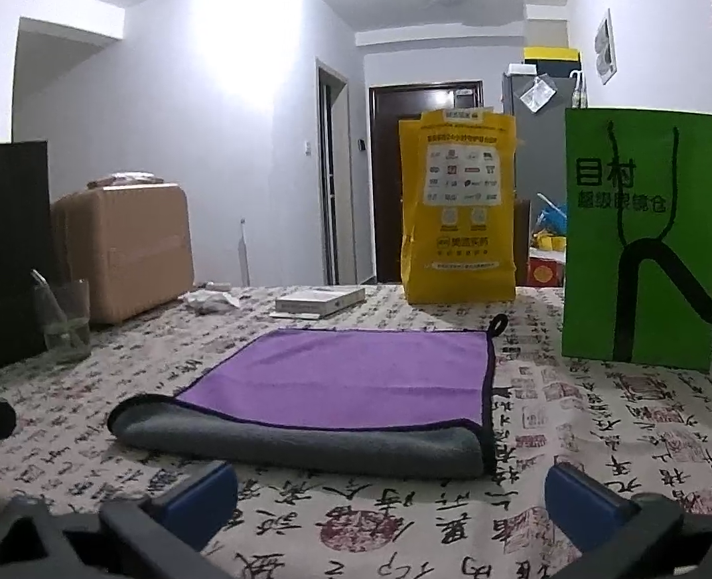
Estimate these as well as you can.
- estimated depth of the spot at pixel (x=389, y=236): 5.14 m
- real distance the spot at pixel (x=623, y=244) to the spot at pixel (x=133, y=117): 3.71 m
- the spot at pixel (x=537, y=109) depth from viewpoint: 3.00 m
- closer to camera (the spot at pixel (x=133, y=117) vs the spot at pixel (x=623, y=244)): the spot at pixel (x=623, y=244)
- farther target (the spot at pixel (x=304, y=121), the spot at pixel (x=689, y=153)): the spot at pixel (x=304, y=121)
